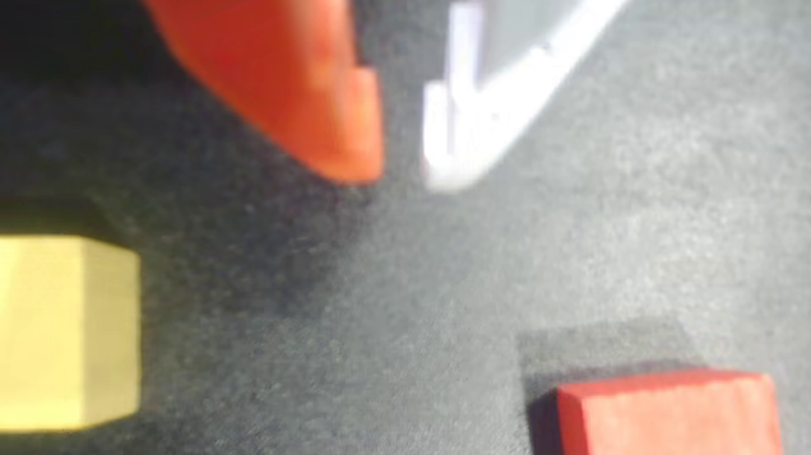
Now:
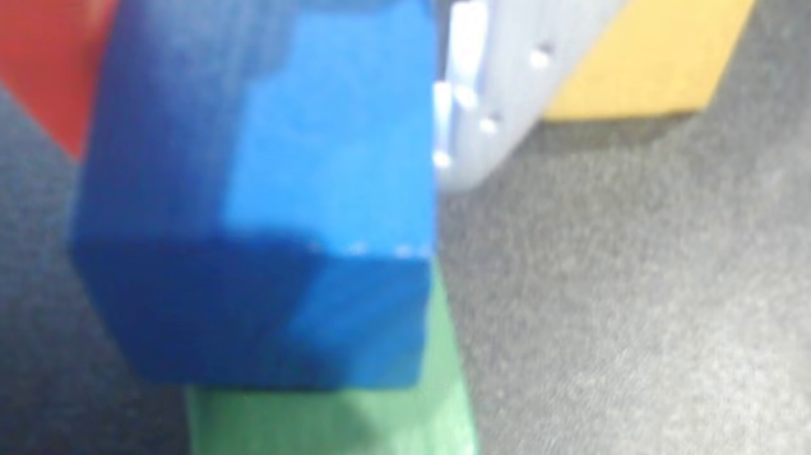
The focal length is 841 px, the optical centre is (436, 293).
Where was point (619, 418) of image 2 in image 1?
out of view
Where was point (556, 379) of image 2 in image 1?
out of view
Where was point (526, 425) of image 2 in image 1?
out of view
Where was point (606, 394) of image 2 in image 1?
out of view
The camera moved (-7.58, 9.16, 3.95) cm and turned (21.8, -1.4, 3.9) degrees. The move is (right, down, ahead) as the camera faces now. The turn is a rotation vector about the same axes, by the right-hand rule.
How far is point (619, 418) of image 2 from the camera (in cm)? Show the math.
Same point in image 1: out of view, so can't triangulate
Estimated depth ≈ 7.4 cm
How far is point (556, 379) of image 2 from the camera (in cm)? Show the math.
Same point in image 1: out of view, so can't triangulate
Estimated depth ≈ 7.5 cm
